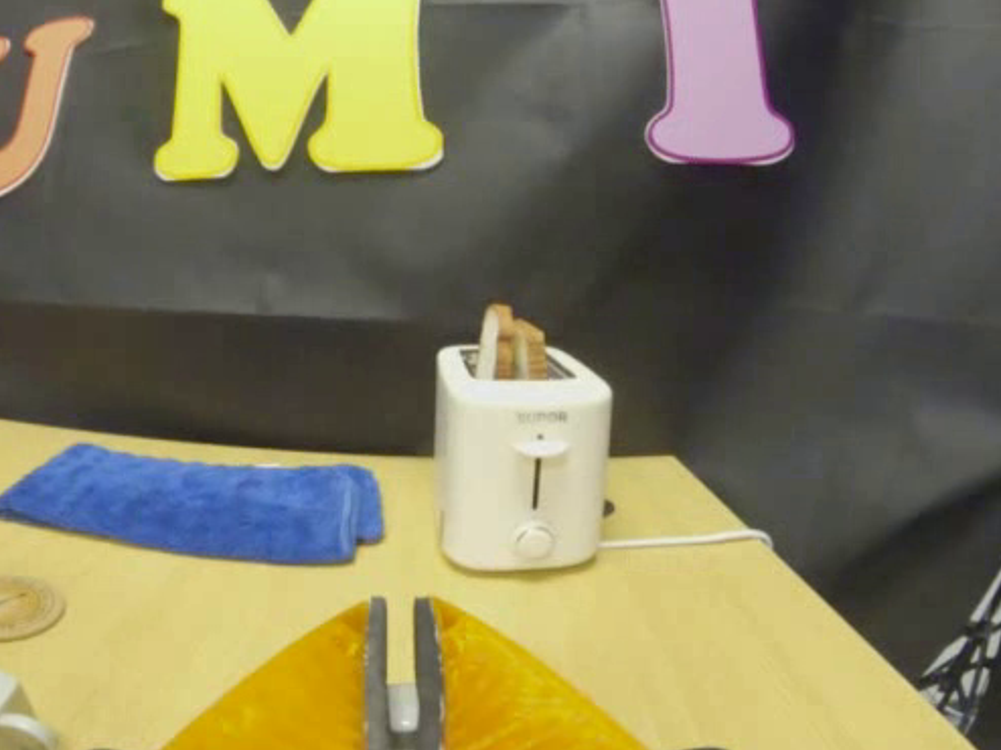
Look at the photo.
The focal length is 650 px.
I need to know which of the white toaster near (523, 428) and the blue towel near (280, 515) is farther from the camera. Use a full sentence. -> Of the white toaster near (523, 428) and the blue towel near (280, 515), the camera is farther from the blue towel.
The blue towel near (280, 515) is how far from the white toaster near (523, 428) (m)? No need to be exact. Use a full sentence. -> The distance of the white toaster near (523, 428) from the blue towel near (280, 515) is about 0.24 m.
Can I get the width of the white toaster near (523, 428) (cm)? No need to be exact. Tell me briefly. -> The white toaster near (523, 428) has a width of 12 cm.
